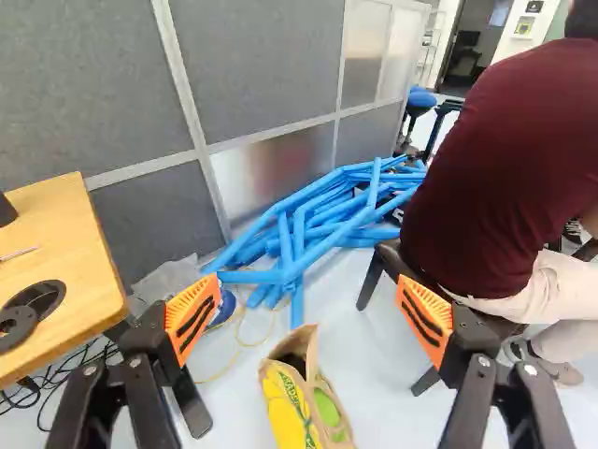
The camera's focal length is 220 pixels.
viewer distance to point (214,262)	107.9 centimeters
point-to-point distance point (227,221)–point (296,33)	89.7 centimeters
proximity winner point (365,12) vs point (138,148)	Point (138,148)
nearer the camera, point (309,394) or point (233,112)	Point (309,394)
point-to-point distance point (233,112)–point (214,262)	67.3 centimeters
